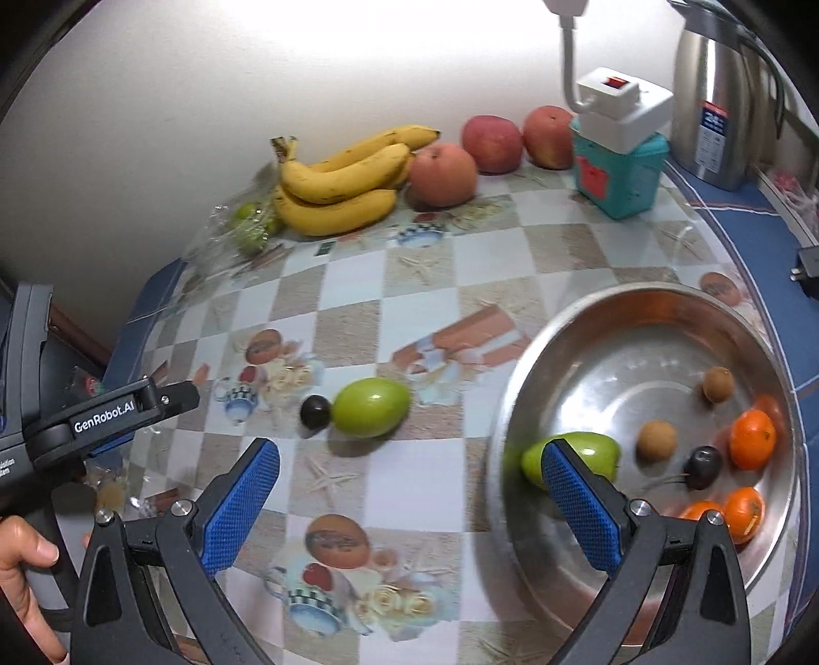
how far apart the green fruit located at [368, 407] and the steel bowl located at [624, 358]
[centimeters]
17.7 cm
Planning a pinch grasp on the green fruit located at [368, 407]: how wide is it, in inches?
2.0 in
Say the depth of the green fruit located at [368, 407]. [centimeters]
19.3 cm
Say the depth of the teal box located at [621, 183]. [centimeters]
19.9 cm
